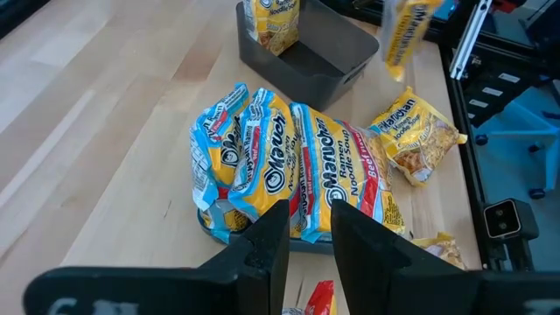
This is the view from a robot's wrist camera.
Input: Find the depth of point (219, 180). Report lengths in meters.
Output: 0.223 m
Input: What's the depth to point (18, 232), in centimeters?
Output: 28.1 cm
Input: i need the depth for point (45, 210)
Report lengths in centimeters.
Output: 29.6 cm
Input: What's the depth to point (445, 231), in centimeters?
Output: 37.8 cm
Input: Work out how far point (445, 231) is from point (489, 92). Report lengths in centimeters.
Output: 49.0 cm
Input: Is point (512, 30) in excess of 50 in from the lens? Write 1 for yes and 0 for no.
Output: 1
